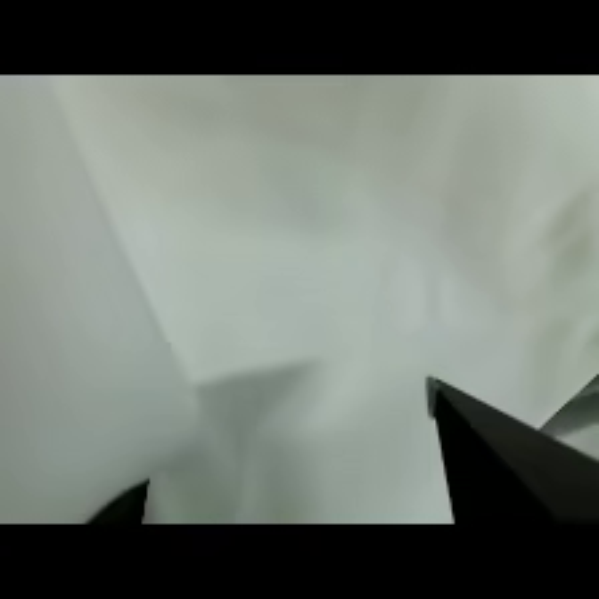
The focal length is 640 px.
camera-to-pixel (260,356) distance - 18.7 cm
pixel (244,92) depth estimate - 14.2 cm
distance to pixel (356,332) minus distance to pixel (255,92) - 5.6 cm
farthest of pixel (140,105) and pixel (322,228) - Pixel (322,228)
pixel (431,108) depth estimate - 16.8 cm
